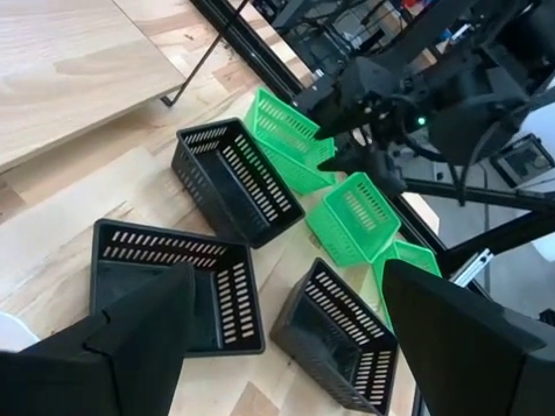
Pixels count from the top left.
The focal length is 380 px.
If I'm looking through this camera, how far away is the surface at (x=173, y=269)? Estimated at 9.8 centimeters.
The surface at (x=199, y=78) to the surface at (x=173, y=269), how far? Roughly 53.1 centimeters in a straight line.
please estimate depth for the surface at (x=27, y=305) Maybe 28.3 centimeters.
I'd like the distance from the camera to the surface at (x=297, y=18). About 237.8 centimeters.
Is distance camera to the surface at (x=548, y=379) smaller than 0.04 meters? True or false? False.
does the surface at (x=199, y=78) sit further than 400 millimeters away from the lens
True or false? True.
